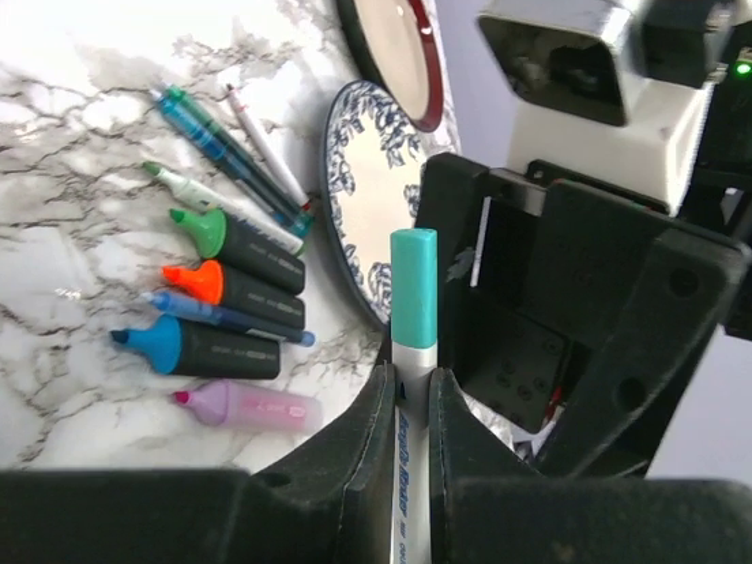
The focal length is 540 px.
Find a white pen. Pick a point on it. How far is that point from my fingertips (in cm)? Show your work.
Where the fingertips would meet: at (416, 383), depth ≈ 14.9 cm
White pen: at (252, 126), depth ≈ 31.3 cm
Ahead = object depth - fingertip depth = 31.3 - 14.9 = 16.4 cm
Right of the fingertips ≈ -10.4 cm
Down from the fingertips ≈ -13.1 cm
Total distance = √(ahead² + right² + down²) = √(16.4² + (-10.4)² + (-13.1)²) = 23.4 cm
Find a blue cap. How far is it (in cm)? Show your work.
Location: (413, 247)
Edges: (414, 229), (414, 348)
Size in pixels = 348 - 229 = 119 px
Physical size ≈ 3.1 cm
Depth = focal length × physical size / size in pixels = 540 × 3.1 / 119 = 14.1 cm
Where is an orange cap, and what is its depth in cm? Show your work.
Location: (205, 282)
Edges: (175, 285), (222, 281)
Size in pixels = √((222 - 175)² + (285 - 281)²) = 47 px
Physical size ≈ 2.1 cm
Depth = focal length × physical size / size in pixels = 540 × 2.1 / 47 = 24.1 cm
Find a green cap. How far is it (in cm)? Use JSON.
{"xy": [207, 228], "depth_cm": 25.9}
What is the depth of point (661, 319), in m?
0.137
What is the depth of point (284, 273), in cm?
30.8
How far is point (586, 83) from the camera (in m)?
0.135
